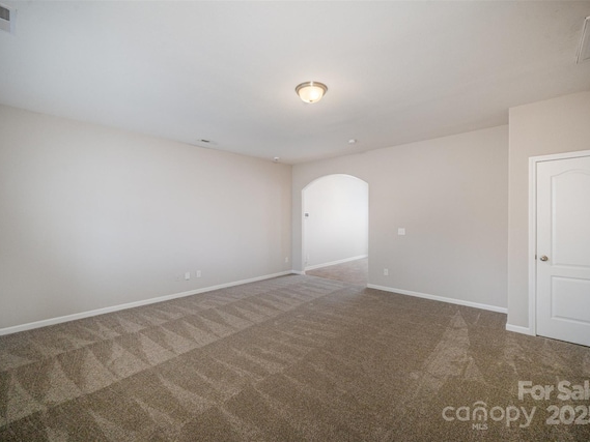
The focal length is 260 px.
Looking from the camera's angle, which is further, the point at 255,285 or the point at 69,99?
the point at 255,285

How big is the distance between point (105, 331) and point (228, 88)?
11.3 feet

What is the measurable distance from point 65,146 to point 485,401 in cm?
571

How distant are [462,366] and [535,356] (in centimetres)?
93

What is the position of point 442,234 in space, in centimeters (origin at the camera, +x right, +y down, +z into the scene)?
(267, 24, 465)

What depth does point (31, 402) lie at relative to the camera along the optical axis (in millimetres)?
2050

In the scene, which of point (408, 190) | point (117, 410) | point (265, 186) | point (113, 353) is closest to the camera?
point (117, 410)

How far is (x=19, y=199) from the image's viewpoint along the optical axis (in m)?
3.32

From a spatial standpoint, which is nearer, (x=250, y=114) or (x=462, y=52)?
(x=462, y=52)

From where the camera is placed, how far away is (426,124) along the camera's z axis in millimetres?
3961

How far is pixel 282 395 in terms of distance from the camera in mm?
2140

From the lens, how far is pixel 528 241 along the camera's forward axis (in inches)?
131

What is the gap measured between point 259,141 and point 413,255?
367 cm

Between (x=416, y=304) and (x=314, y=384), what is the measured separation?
2.88 meters

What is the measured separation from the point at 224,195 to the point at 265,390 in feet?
13.5

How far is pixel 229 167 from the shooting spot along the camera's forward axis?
18.5 feet

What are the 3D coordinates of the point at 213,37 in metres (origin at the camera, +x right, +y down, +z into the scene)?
(-0.65, -1.46, 2.02)

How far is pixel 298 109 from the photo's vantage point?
3.33 meters

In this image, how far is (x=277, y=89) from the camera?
2821 mm

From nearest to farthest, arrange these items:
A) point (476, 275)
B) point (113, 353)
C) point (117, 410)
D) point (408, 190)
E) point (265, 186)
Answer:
point (117, 410) < point (113, 353) < point (476, 275) < point (408, 190) < point (265, 186)

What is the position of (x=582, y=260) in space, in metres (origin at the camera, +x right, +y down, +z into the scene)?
(3.37, 0.46, 3.01)

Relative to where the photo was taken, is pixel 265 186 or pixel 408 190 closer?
pixel 408 190

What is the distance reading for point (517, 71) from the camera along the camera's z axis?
2.54m
